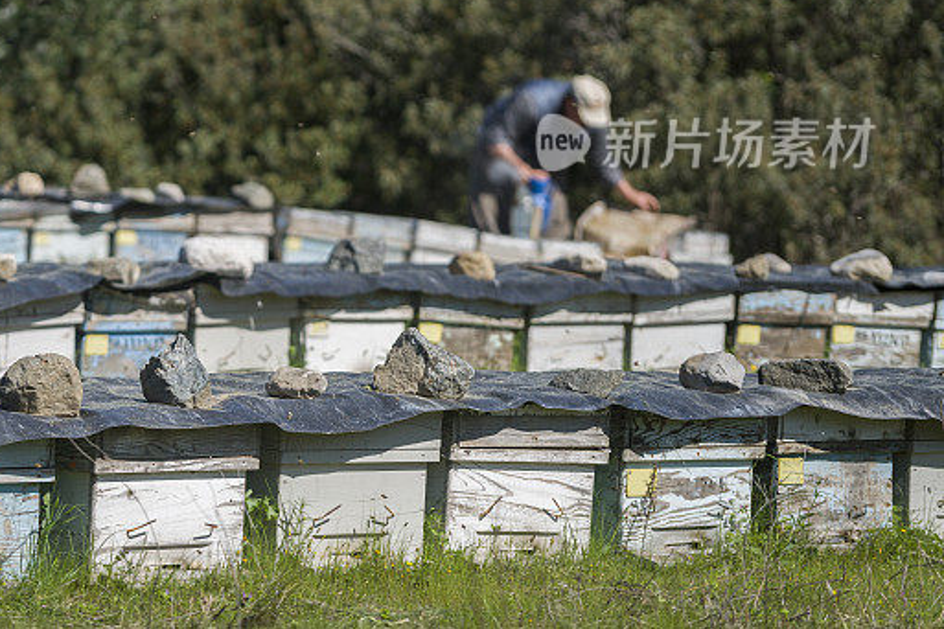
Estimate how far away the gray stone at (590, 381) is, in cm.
1161.7
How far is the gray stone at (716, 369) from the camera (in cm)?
1168.0
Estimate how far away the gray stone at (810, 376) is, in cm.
1192.2
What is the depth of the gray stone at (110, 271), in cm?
1511.7
